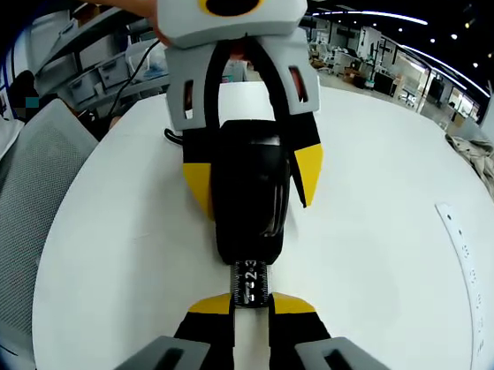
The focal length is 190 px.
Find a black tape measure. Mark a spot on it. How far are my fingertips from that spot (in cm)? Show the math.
Where the fingertips would meet: at (259, 292), depth ≈ 12.5 cm
Black tape measure: at (251, 273), depth ≈ 11.7 cm
Forward = object depth − fingertip depth = 11.7 − 12.5 = -0.8 cm
Right of the fingertips ≈ -0.5 cm
Down from the fingertips ≈ -1.8 cm
Total distance = √(forward² + right² + down²) = √((-0.8)² + (-0.5)² + (-1.8)²) = 2.0 cm
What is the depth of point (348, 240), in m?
0.151
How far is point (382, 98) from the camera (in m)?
2.801
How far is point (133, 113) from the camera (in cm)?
34.4
